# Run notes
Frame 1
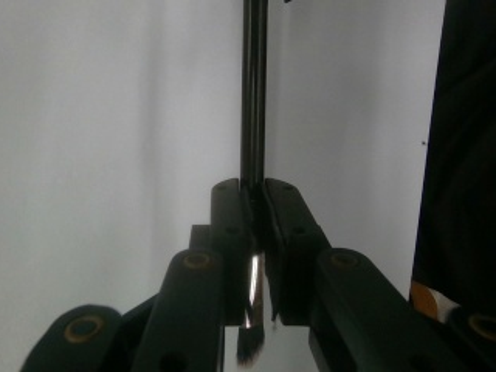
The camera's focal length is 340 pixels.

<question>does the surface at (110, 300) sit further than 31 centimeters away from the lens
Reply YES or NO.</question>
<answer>NO</answer>
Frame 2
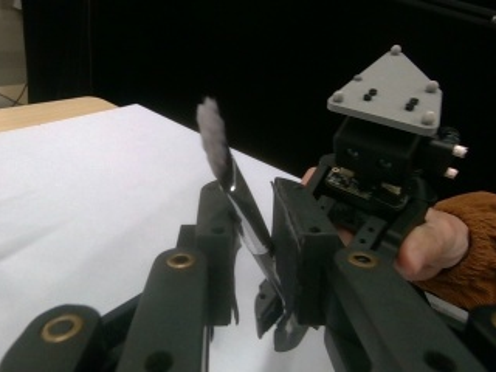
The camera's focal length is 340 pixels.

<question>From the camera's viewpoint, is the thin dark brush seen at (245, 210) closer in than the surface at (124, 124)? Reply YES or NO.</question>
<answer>YES</answer>
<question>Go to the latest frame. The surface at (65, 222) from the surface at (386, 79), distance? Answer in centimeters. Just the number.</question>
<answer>27.7</answer>
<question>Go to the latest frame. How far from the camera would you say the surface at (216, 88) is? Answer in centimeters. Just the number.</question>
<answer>108.1</answer>
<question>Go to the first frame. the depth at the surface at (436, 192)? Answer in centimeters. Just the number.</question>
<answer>24.7</answer>
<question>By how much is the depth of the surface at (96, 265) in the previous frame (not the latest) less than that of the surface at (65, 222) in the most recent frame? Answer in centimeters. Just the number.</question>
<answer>13.8</answer>
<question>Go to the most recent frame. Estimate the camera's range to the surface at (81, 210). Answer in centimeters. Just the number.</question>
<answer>31.1</answer>
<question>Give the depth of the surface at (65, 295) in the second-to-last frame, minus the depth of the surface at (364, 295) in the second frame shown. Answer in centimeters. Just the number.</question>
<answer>8.7</answer>
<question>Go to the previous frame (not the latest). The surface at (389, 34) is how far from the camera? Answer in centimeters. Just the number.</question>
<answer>18.0</answer>
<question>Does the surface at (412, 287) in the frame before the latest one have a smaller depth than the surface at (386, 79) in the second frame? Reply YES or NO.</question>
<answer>NO</answer>
